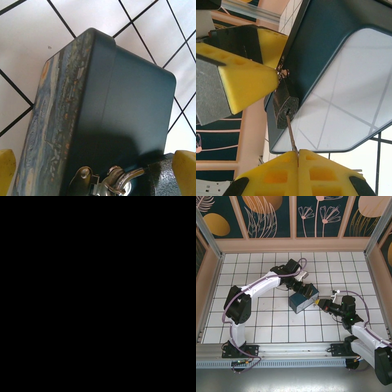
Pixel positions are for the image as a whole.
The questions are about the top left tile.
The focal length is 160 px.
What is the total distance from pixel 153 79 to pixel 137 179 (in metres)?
0.064

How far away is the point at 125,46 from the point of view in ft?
0.840

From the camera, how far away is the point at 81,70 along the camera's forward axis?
0.089 metres

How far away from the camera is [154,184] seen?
9.3 cm

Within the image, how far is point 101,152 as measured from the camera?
8.9 cm

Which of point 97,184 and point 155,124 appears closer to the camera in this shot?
point 97,184

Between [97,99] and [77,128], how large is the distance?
19 mm

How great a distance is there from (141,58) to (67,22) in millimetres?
143

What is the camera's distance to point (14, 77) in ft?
0.589

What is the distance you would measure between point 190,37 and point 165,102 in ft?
0.962

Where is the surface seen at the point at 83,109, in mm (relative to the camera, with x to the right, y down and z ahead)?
(-7, 6, 83)

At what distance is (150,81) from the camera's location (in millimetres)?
108

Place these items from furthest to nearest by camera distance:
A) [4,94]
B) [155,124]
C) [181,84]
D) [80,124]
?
[181,84] → [4,94] → [155,124] → [80,124]

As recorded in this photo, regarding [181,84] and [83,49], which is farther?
[181,84]

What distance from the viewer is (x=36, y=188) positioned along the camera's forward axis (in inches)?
4.15

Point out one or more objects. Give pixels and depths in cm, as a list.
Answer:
- box (125, 94): 9.7 cm

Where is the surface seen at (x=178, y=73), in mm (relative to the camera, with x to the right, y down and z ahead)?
(157, -48, 320)

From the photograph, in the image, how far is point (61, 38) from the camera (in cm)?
20.5
